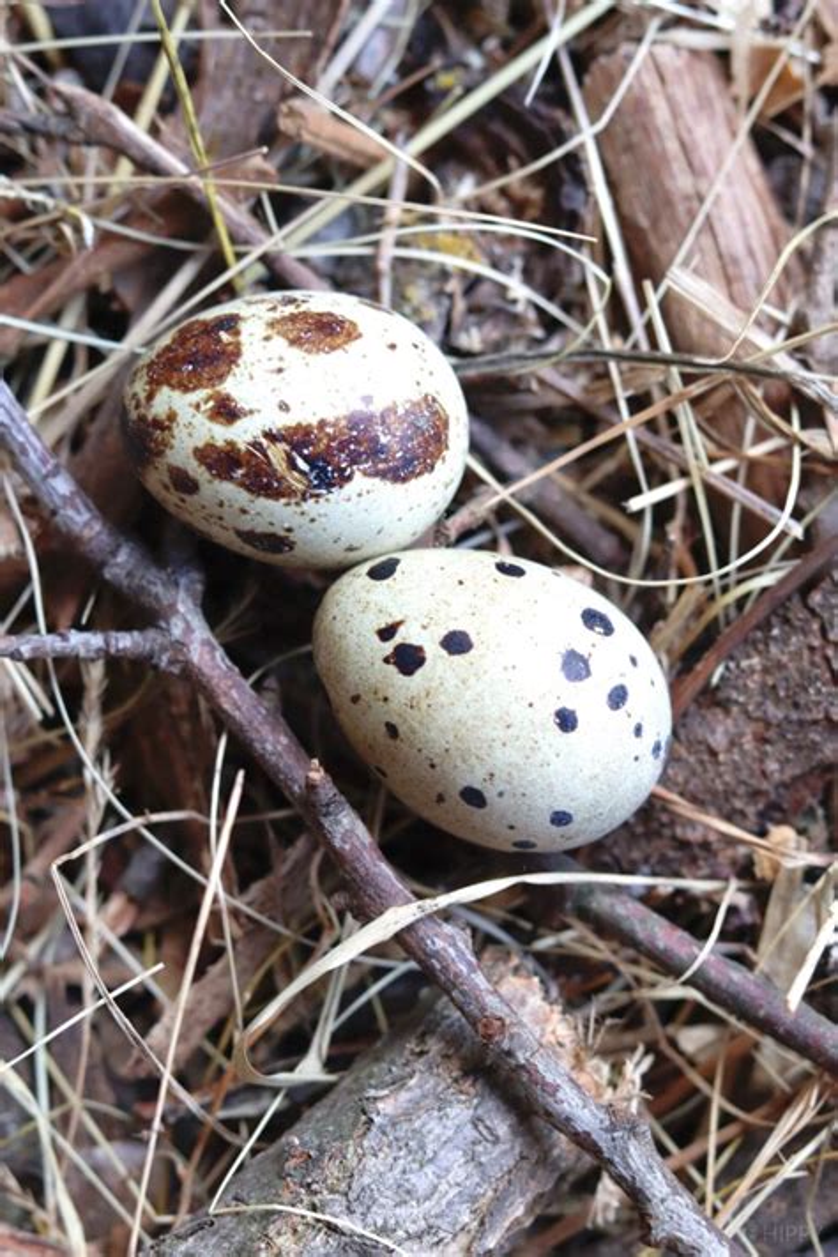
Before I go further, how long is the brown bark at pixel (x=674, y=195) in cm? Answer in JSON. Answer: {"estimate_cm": 4.5}
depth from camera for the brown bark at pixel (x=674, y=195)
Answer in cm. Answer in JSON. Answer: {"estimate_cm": 17.7}
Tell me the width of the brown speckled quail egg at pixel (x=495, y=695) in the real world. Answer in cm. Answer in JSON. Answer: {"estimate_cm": 2.3}
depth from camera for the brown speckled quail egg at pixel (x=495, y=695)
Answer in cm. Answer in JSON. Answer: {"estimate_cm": 14.7}
